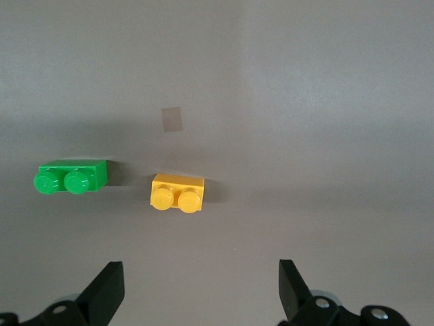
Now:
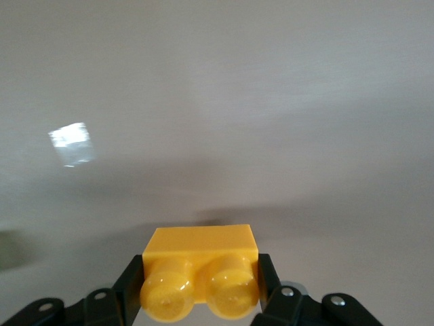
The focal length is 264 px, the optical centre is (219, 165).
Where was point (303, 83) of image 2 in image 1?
[314, 116]
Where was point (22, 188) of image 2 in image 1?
[133, 138]
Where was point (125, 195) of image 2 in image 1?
[193, 157]
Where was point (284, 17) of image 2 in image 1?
[314, 74]
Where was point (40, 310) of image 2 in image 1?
on the gripper
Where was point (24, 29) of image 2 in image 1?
[160, 44]
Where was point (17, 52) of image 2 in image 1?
[153, 57]
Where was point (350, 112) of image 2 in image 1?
[336, 139]
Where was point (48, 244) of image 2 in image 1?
[140, 175]
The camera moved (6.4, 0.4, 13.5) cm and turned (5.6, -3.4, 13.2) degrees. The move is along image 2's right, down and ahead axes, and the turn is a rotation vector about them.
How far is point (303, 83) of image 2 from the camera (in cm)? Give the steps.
Same point in image 1: (314, 116)
Lens distortion: small
Corrected for the turn = (314, 116) rotated by (-5.6, 3.4, -13.2) degrees = (319, 119)
Parallax in y = 119 - 83 = 36 px
Pixels from centre = 119 - 165 = -46 px
Depth = (focal length · move down - pixels from centre · move ahead) / parallax = (264 · 0.4 - (-46) · 13.5) / 36 = (105.6 - (-621)) / 36 = 726.6 / 36 = 20.2 cm
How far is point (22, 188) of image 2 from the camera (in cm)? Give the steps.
Same point in image 1: (133, 138)
Lens distortion: small
Corrected for the turn = (133, 138) rotated by (-5.6, 3.4, -13.2) degrees = (149, 182)
Parallax in x = 149 - 22 = 127 px
Pixels from centre = 149 - 219 = -70 px
Depth = (focal length · move right - pixels from centre · move ahead) / parallax = (264 · 6.4 - (-70) · 13.5) / 127 = (1689.6 - (-945)) / 127 = 2634.6 / 127 = 20.7 cm
